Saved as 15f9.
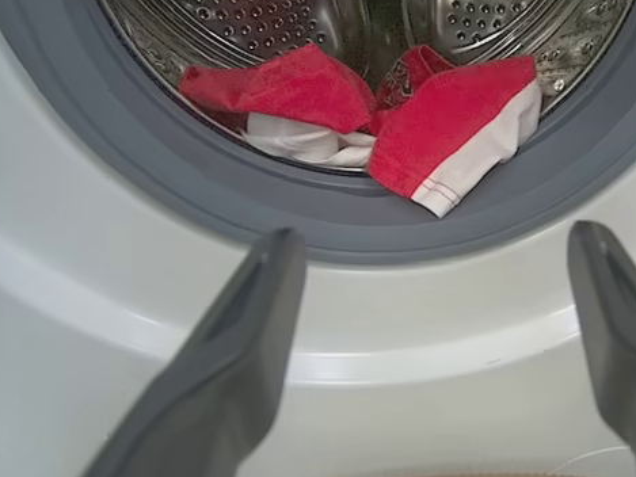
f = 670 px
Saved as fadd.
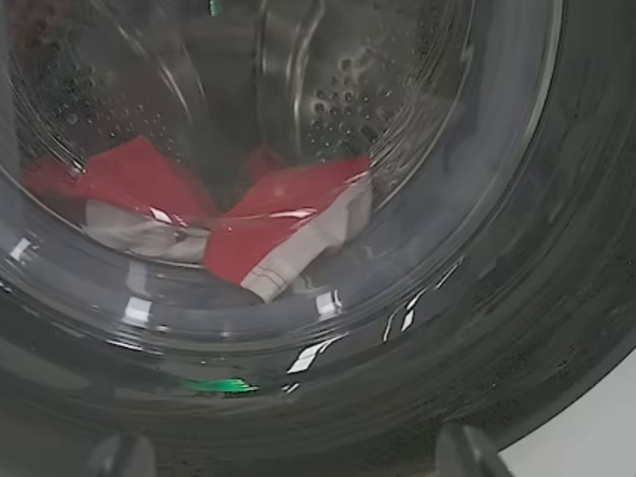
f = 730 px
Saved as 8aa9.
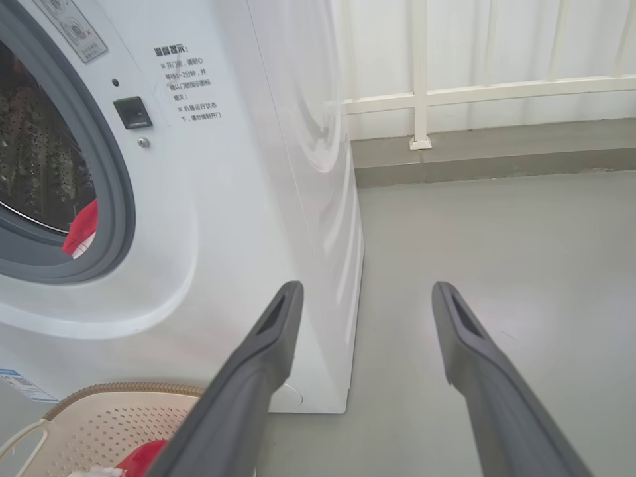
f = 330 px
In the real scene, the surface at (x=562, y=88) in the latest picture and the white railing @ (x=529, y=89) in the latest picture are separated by 9.9 centimetres, point to point.
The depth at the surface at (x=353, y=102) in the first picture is 41.0 centimetres.
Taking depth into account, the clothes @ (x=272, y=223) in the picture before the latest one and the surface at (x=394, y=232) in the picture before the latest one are 7.9 centimetres apart.
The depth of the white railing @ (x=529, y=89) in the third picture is 92.2 centimetres.
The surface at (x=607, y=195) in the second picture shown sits 33.7 centimetres from the camera.
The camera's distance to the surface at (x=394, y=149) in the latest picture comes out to 110.4 centimetres.
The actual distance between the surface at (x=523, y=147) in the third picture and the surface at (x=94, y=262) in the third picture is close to 110.2 centimetres.
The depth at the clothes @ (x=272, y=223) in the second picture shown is 45.2 centimetres.
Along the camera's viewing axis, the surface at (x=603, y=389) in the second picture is 44.0 centimetres out.
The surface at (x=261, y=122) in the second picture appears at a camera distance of 43.5 centimetres.
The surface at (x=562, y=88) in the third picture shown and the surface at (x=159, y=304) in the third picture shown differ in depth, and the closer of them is the surface at (x=159, y=304) in the third picture shown.
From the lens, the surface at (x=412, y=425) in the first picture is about 46.1 centimetres away.
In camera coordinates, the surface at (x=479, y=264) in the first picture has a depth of 39.6 centimetres.
